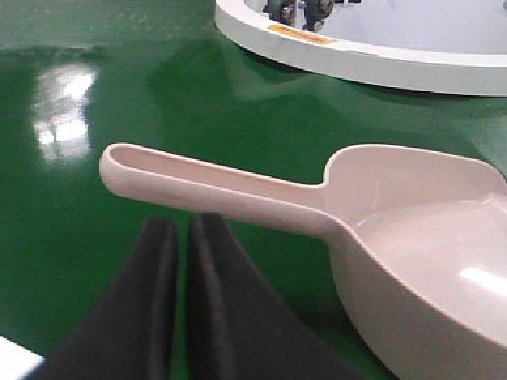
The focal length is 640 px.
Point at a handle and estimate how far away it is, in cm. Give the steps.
Position in the image: (136, 171)
Endpoints: (99, 164), (328, 214)
Size in the image = √((328 − 99)² + (214 − 164)²) = 234 px
Actual size ≈ 11.7 cm
Distance from the camera = focal length × actual size ÷ size in the image = 640 × 11.7 ÷ 234 = 32.0 cm
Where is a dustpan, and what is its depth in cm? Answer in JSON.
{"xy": [457, 294], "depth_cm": 37.2}
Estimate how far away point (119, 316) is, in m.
0.092
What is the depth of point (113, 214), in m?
0.450
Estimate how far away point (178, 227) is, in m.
0.420
